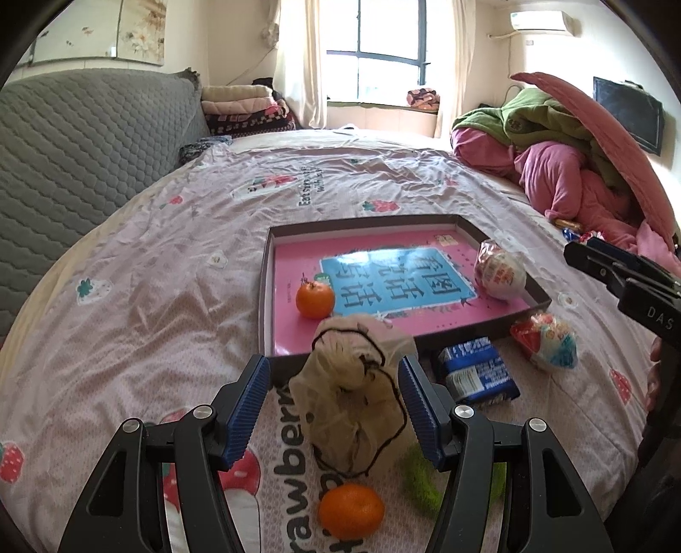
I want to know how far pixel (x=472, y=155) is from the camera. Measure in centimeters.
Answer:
roughly 80.0 centimeters
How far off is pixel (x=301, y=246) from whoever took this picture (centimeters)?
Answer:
roughly 35.8 centimeters
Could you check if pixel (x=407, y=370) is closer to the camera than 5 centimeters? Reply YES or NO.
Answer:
NO
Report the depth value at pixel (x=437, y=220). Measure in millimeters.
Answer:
roughly 389 millimeters
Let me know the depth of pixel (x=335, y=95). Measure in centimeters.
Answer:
roughly 261.5 centimeters
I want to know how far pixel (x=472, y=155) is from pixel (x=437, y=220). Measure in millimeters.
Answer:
roughly 675 millimeters
